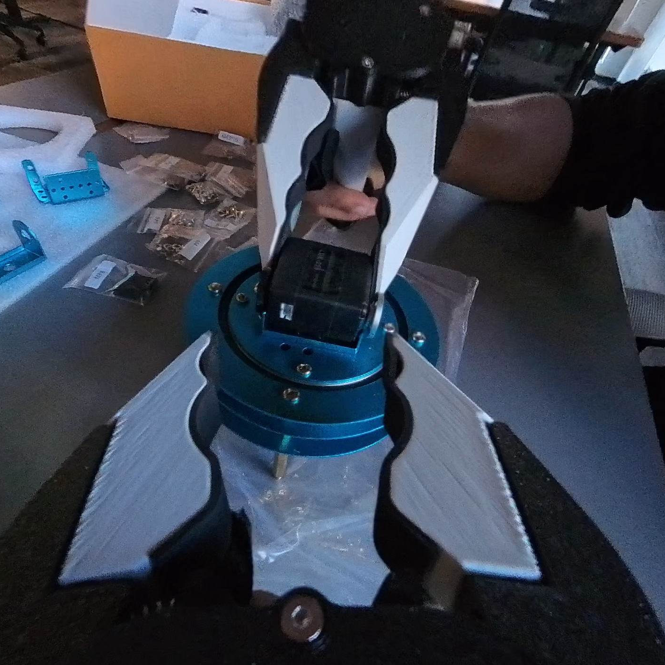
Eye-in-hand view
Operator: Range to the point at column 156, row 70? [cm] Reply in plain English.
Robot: The range from the camera to the point at column 156, row 70 is 43.8 cm.
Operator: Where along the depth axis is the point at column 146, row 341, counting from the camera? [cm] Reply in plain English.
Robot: Relative to the camera, the point at column 146, row 341 sits at a depth of 24.6 cm.
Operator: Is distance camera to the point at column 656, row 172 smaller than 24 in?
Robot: Yes.
